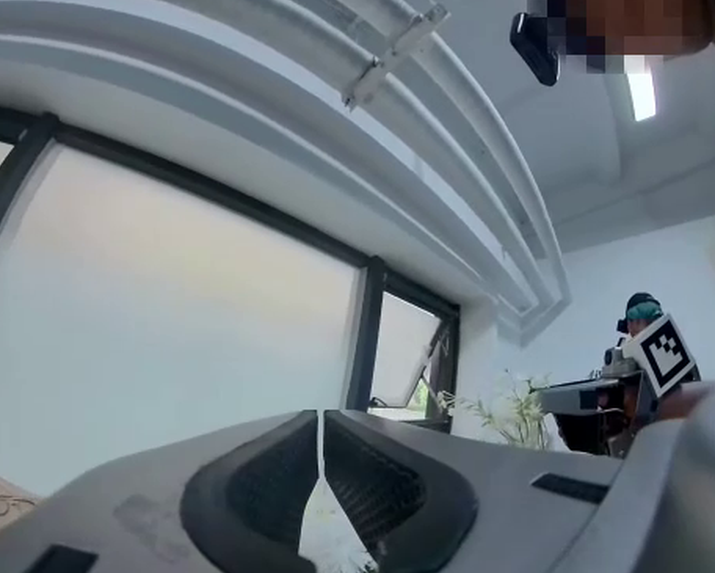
Is point (510, 311) more distant from the camera than 130cm? (Y/N)
=> Y
From this vantage point, how far off is point (519, 343) (cm)? Roughly is fine. Reply in plain English.
=> Its depth is about 205cm.
What depth does the camera see point (298, 394) at (cm)? Roughly is fine. Reply in plain English.
=> 92cm from the camera.
Estimate how far point (529, 361) lies from point (519, 343) in the physical scene. Report lengths in cm. Roughly is fine. Reply in plain English.
=> 19cm or so.
Between point (510, 311) and point (283, 214), what's the distance (cm)? Roughly is fine. Reply in plain English.
=> Just about 195cm.
Let me know the depth of point (146, 313). Report lengths in cm. Roughly is fine. Reply in plain English.
=> It's 59cm away.
